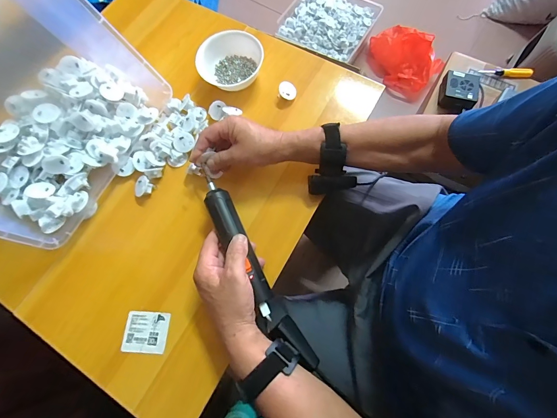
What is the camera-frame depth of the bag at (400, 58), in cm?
114.4
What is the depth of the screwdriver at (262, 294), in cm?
42.0
